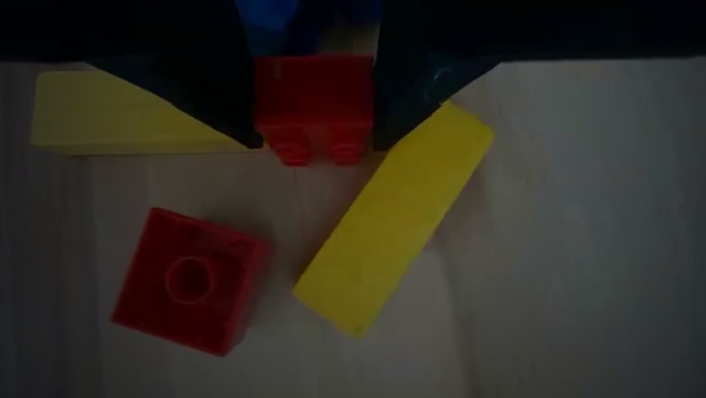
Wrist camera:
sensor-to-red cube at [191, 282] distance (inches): 3.6
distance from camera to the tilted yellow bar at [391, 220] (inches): 3.9
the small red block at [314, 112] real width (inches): 1.1
